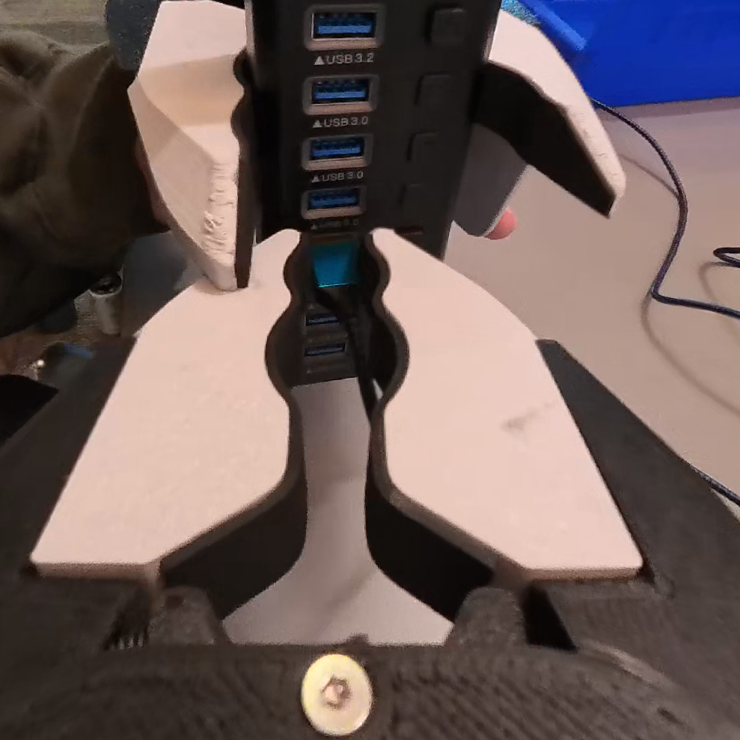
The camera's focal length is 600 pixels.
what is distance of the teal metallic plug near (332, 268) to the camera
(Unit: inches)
5.8in.
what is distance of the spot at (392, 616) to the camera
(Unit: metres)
0.223m.
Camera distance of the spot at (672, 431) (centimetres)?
28.1cm.
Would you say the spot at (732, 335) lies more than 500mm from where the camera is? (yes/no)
No.
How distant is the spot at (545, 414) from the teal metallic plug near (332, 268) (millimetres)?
76mm.
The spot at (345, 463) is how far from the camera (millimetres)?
252mm.
